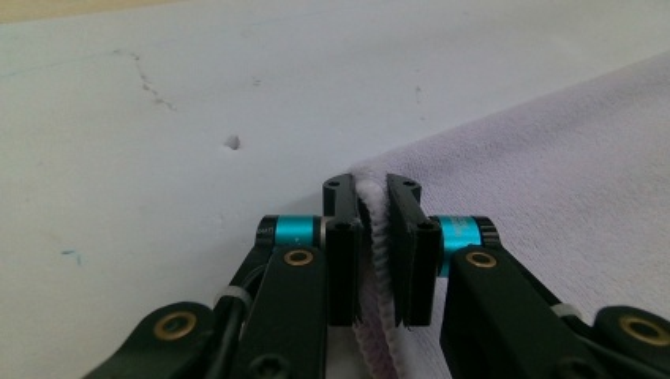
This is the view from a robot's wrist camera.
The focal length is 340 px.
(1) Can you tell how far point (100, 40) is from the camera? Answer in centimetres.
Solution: 14.5 centimetres
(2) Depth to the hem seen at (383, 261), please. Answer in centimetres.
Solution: 8.7 centimetres
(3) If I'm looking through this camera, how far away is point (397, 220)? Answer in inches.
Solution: 3.3 inches
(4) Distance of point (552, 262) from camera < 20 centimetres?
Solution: yes
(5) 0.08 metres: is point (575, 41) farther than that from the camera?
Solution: yes
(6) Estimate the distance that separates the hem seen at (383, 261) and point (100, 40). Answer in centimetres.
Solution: 15.0 centimetres
